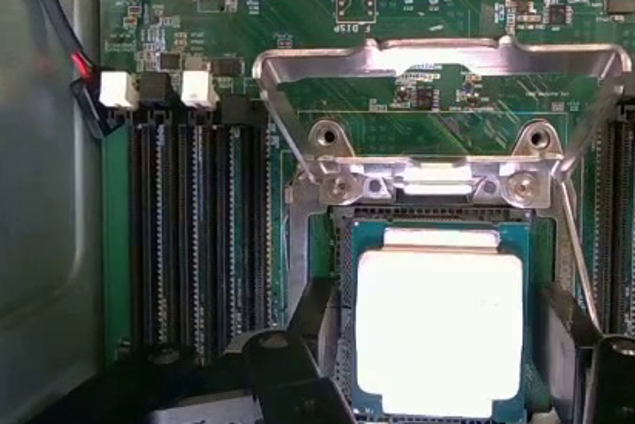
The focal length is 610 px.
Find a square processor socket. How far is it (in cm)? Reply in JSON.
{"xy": [441, 296], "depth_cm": 13.2}
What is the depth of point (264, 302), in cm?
16.5
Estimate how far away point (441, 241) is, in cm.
14.4
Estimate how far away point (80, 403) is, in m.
0.09
